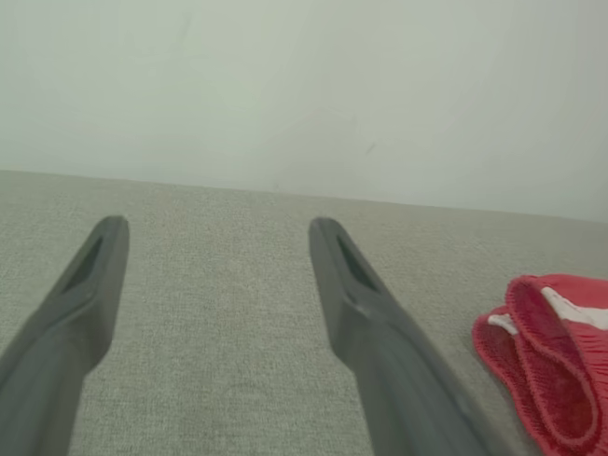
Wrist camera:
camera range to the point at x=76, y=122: 0.55 metres
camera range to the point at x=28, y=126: 0.54 metres
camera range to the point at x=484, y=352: 0.29 metres
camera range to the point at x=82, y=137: 0.56 metres
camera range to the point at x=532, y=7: 0.62 metres
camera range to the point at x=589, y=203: 0.79 metres
